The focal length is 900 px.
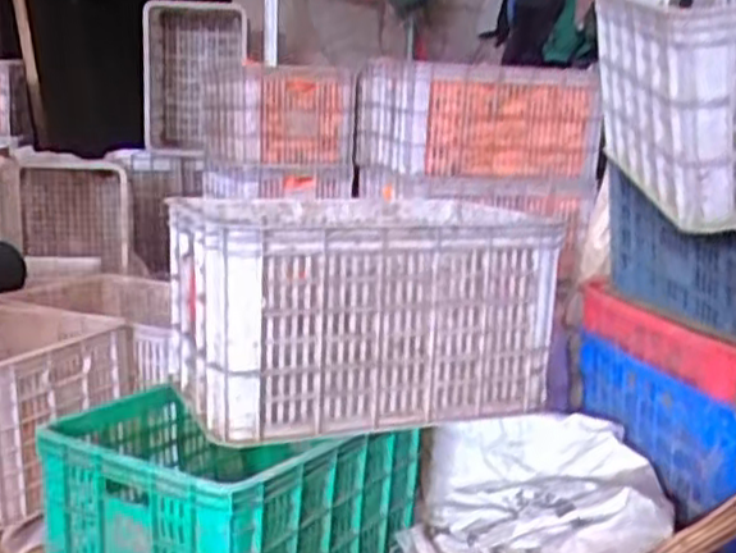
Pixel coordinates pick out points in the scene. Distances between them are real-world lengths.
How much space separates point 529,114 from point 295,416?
1.179 meters

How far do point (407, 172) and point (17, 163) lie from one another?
4.017 ft

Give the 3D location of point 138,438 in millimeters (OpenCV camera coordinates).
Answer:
(-339, 240, 1321)

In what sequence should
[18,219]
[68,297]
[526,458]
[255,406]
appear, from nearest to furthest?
[255,406] < [526,458] < [68,297] < [18,219]

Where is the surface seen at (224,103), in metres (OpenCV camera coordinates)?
(-0.399, -0.482, 2.516)

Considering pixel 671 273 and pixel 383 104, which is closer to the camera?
pixel 671 273

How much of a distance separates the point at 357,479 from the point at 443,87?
1096 millimetres

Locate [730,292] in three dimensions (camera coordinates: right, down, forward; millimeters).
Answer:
(539, 24, 1341)

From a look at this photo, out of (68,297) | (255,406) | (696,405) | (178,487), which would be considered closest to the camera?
(178,487)

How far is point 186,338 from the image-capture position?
128.5cm

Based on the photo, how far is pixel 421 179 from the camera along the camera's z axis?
2.067 metres

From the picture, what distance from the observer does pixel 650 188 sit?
130.2 cm

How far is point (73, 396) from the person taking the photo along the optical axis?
1517 mm

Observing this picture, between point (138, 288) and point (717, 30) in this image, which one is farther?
point (138, 288)

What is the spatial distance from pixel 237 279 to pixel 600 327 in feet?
2.692

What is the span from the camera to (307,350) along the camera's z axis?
3.756ft

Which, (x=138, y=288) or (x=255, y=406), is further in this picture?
(x=138, y=288)

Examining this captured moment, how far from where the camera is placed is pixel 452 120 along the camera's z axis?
6.765ft

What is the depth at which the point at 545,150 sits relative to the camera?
2111 millimetres

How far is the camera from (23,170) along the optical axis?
2.629 metres

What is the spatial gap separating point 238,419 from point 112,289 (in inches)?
39.48

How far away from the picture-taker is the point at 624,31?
1321 mm

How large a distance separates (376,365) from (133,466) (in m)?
0.335
